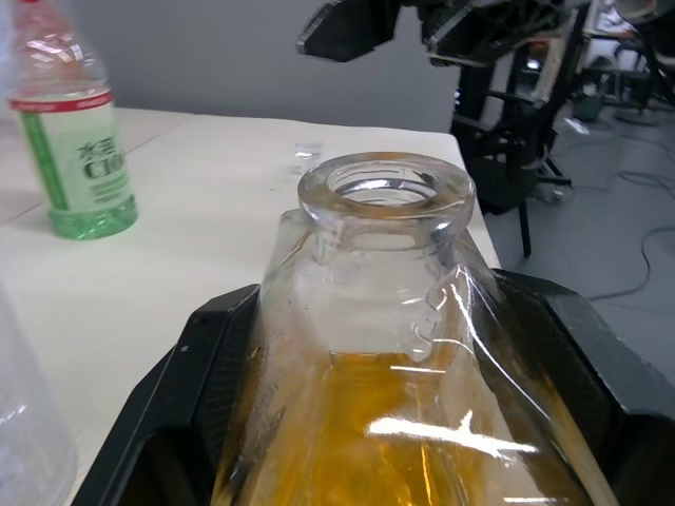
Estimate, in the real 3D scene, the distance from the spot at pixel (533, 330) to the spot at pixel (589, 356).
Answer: Roughly 1.2 cm.
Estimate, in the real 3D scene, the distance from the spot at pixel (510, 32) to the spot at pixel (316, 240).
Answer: Roughly 13.9 cm.
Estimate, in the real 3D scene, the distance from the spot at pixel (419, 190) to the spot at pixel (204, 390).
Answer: Roughly 6.0 cm.
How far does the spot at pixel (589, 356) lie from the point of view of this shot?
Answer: Roughly 6.3 cm.
